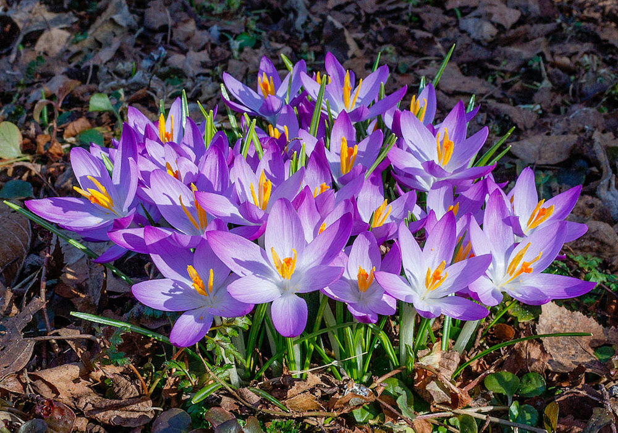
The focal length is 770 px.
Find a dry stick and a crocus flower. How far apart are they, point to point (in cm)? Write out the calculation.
Dry stick: at (45, 300), depth ≈ 41.6 cm
Crocus flower: at (282, 264), depth ≈ 31.9 cm
Offset in the image plane ≈ 13.4 cm
Depth offset = 41.6 - 31.9 = 9.7 cm
Distance = sqrt(offset in the image plane^2 + depth offset^2) = sqrt(13.4^2 + 9.7^2) = 16.5 cm
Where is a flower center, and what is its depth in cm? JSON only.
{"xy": [198, 211], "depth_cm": 33.5}
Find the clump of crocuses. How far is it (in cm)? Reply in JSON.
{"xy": [316, 204], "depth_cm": 33.3}
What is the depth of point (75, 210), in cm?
36.3
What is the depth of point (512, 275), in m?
0.340
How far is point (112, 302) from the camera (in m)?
0.449
